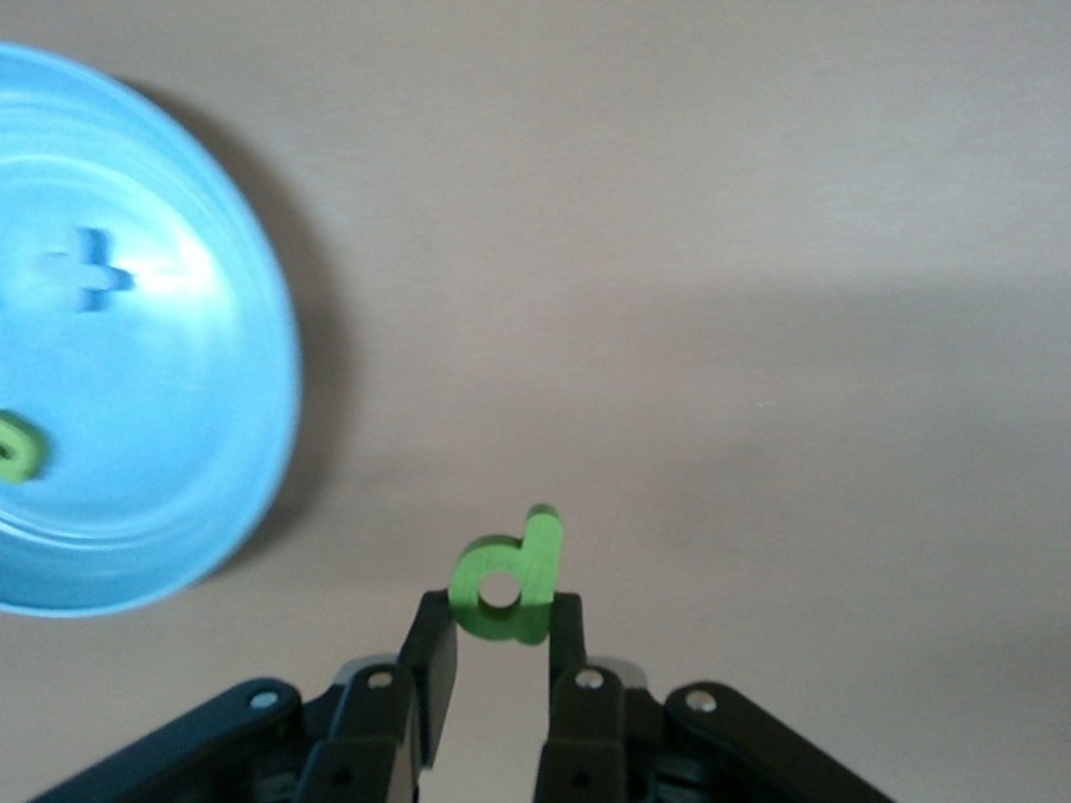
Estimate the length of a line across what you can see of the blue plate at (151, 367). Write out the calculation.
Real size: about 17.4 cm
Edges: (149, 104), (149, 601)
Size in the image = 601 - 104 = 497 px
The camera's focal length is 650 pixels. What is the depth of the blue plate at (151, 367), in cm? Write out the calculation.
Distance = focal length * real size / size in the image = 650 * 17.4 / 497 = 22.8 cm
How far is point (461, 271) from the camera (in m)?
0.240
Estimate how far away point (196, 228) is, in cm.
23.1
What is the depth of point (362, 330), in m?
0.245
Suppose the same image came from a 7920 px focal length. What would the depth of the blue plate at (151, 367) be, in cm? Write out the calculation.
Distance = focal length * real size / size in the image = 7920 * 17.4 / 497 = 277.3 cm
